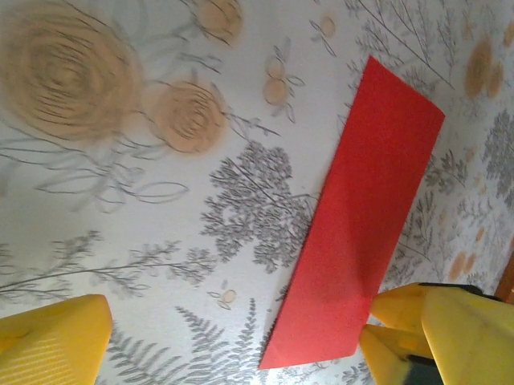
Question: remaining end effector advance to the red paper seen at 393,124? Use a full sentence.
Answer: The fingertips would draw level with the red paper seen at 393,124 after a forward move of 13.1cm.

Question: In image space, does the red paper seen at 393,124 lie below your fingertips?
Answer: No.

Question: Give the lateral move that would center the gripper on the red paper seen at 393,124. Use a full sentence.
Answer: Measured sideways from the fingers, the position of the red paper seen at 393,124 is 8.4cm to the right.

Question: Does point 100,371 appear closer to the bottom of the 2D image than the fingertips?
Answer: Yes.

